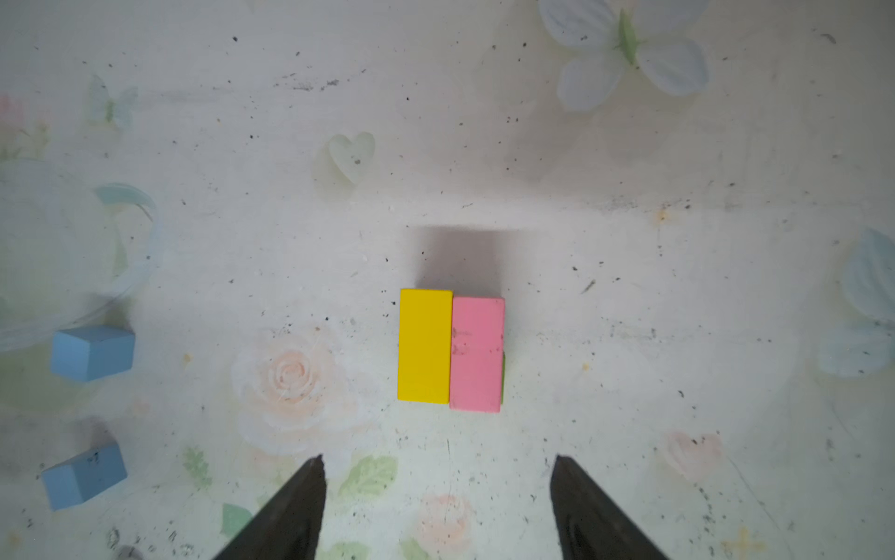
[INFO] the wood block tower at [450, 349] camera distance: 0.17 m.
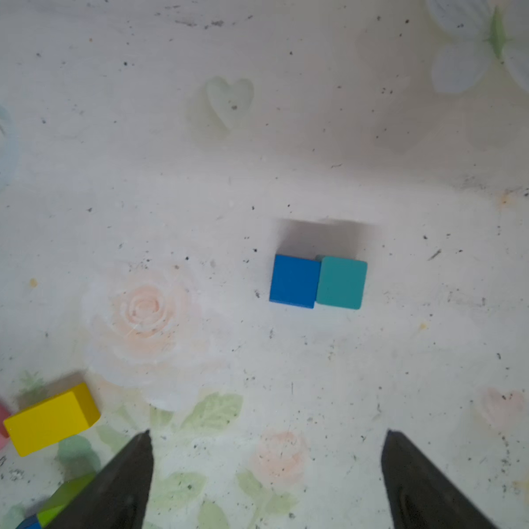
[INFO] the teal cube at [340, 281] camera distance: 0.19 m.
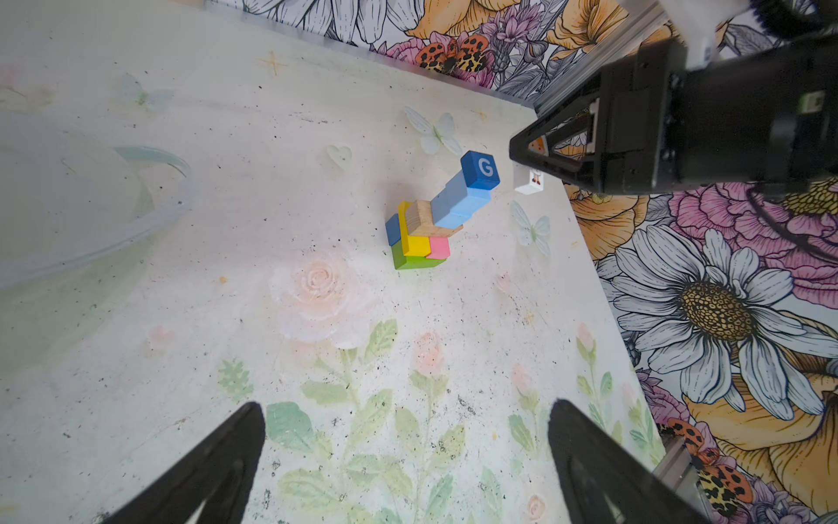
[INFO] the dark blue cube at [480, 170] camera distance: 0.27 m.
